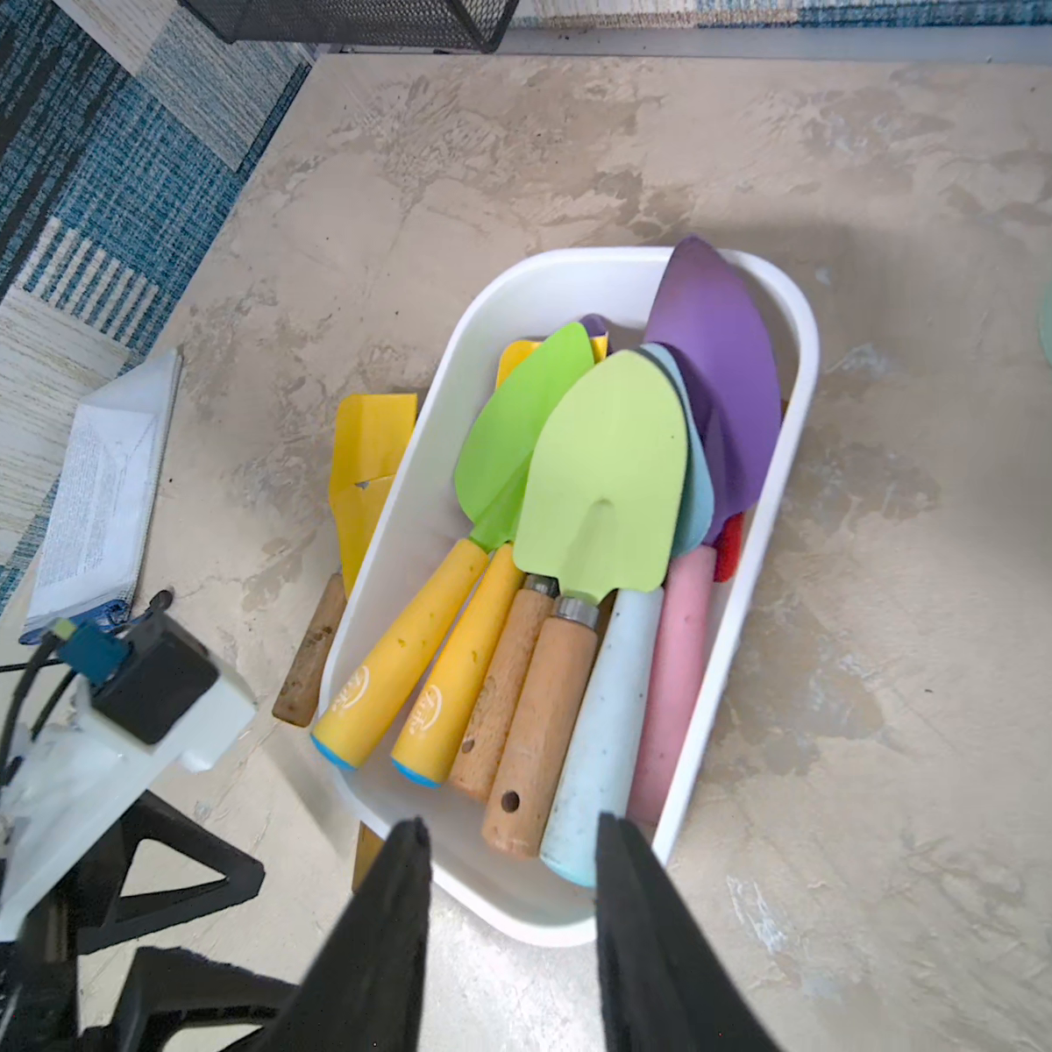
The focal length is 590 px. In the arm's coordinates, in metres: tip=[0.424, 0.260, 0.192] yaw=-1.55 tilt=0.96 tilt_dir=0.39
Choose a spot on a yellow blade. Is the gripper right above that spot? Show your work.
Yellow blade: pixel (373, 437)
Spot straight below the gripper: (671, 828)
Error right in the picture ≈ -0.172 m
Error up in the picture ≈ 0.198 m
Picture right, in the arm's axes = (cos(yaw), sin(yaw)) = (cos(-1.55), sin(-1.55)) = (0.021, -1.000)
Picture up, in the arm's axes = (-sin(yaw), cos(yaw)) = (1.000, 0.021)
Move = error right * picture right + error up * picture up = -0.172 * (0.021, -1.000) + 0.198 * (1.000, 0.021) = (0.194, 0.176) m
New position = tip + move = (0.424, 0.260) + (0.194, 0.176) = (0.618, 0.436) m
Length of the move = sqrt(0.194^2 + 0.176^2) = 0.262 m
Lined up (within 0.02 m)? 0.262 >= 0.02, so no
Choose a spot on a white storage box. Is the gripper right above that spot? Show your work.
White storage box: pixel (537, 920)
Spot straight below the gripper: (671, 828)
Error right in the picture ≈ -0.048 m
Error up in the picture ≈ -0.028 m
Picture right, in the arm's axes = (cos(yaw), sin(yaw)) = (cos(-1.55), sin(-1.55)) = (0.021, -1.000)
Picture up, in the arm's axes = (-sin(yaw), cos(yaw)) = (1.000, 0.021)
Move = error right * picture right + error up * picture up = -0.048 * (0.021, -1.000) + (-0.028) * (1.000, 0.021) = (-0.029, 0.047) m
New position = tip + move = (0.424, 0.260) + (-0.029, 0.047) = (0.395, 0.307) m
Length of the move = sqrt((-0.029)^2 + 0.047^2) = 0.055 m
Lined up (within 0.02 m)? 0.055 >= 0.02, so no
